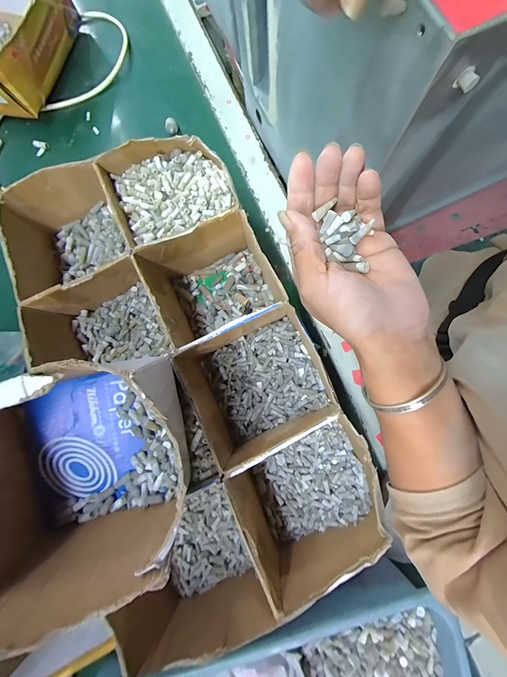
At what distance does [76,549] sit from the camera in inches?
9.63

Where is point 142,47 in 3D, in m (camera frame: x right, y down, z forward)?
(-0.197, -0.524, 0.472)

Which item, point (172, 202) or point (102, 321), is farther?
point (102, 321)

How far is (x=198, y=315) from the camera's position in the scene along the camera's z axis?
0.419 metres

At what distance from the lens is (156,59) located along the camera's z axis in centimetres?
46.6

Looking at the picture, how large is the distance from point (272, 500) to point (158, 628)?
170 mm

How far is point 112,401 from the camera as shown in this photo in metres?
0.297

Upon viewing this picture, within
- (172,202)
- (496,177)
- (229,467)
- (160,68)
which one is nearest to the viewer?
(229,467)

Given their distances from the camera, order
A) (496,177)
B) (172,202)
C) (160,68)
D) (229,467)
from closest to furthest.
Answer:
(229,467), (172,202), (496,177), (160,68)

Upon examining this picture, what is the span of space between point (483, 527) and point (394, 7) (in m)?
0.315

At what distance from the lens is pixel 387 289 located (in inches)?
6.54

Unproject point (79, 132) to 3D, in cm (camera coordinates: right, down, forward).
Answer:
(-28.9, -35.3, 47.3)

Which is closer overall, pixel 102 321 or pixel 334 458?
pixel 334 458

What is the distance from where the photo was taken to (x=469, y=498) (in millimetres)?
197

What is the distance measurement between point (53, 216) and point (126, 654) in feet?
1.571

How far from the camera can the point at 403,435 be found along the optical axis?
0.641ft

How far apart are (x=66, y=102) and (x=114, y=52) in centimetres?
12.9

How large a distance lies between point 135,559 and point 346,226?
0.926 ft

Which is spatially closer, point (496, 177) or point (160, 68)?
point (496, 177)

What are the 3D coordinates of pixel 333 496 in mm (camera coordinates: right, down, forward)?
(99, 182, 355)

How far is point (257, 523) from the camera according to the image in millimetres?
349

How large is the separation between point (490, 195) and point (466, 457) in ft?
1.487

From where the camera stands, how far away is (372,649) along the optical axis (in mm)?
309
